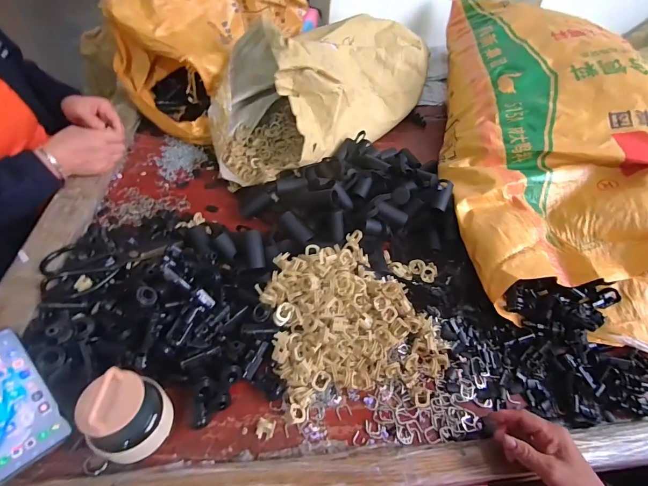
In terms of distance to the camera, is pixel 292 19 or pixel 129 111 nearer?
pixel 129 111

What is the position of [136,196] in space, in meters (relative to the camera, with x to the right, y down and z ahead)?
(-0.369, -0.091, 0.668)

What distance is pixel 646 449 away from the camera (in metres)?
0.436

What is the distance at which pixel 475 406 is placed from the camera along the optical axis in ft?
1.532

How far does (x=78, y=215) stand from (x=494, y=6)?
1076 millimetres

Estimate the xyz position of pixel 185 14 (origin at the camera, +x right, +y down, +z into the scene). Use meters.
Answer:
(-0.324, -0.534, 0.794)

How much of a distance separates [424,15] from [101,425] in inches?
49.70

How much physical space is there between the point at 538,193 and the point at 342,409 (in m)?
0.515

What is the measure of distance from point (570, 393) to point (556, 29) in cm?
77.4

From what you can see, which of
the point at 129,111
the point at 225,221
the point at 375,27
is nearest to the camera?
the point at 225,221

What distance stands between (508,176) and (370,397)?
0.469 meters

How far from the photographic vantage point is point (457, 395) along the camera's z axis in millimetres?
474

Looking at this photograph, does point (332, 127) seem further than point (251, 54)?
No

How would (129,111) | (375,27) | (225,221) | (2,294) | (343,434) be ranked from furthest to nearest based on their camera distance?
(375,27) > (129,111) > (225,221) > (2,294) > (343,434)

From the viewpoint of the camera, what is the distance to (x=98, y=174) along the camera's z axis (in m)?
0.636

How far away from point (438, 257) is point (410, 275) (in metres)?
0.081

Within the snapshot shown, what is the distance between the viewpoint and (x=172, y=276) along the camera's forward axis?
1.566ft

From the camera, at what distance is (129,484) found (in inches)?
14.59

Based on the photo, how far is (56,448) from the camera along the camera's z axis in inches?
15.17

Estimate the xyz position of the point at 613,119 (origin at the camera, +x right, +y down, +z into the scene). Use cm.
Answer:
(54.7, -23.3, 64.2)

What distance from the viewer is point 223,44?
0.873 meters

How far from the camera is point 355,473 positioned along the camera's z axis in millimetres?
393

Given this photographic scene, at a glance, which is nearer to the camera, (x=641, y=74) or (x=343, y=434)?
(x=343, y=434)
